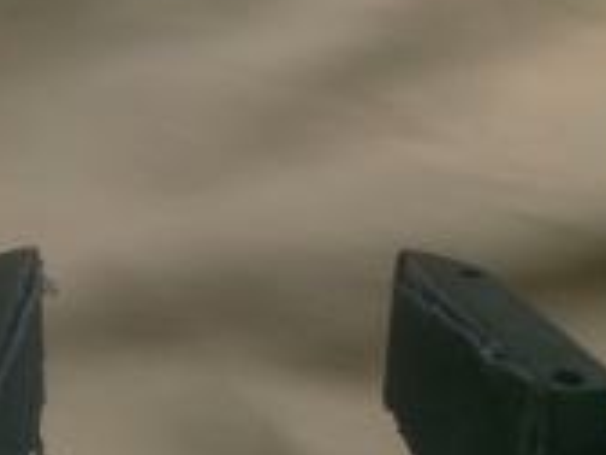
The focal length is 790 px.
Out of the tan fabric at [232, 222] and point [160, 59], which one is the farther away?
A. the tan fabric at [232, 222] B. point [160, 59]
B

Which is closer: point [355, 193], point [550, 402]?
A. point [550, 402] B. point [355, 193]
A

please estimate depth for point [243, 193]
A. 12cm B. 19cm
B

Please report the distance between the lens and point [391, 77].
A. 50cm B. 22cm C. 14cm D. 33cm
B

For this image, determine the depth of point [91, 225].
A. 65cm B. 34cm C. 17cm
C

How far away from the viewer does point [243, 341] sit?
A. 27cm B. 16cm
B

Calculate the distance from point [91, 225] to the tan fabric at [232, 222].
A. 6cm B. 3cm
B

